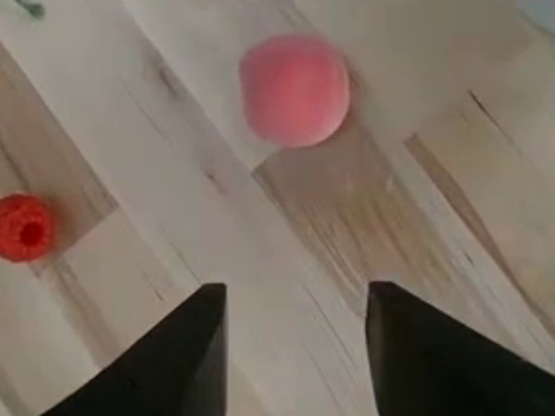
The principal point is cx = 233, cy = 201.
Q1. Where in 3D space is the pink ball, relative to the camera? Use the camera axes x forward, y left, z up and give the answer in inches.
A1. [6.8, -0.5, 1.3]

